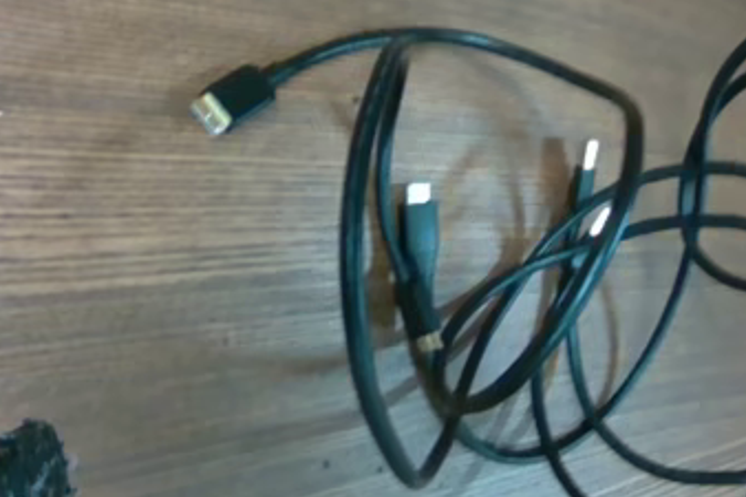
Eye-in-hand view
Your fingertips get to the black USB plug seen at (237,93) if you move the hand 6 cm left, 1 cm up and 15 cm forward.
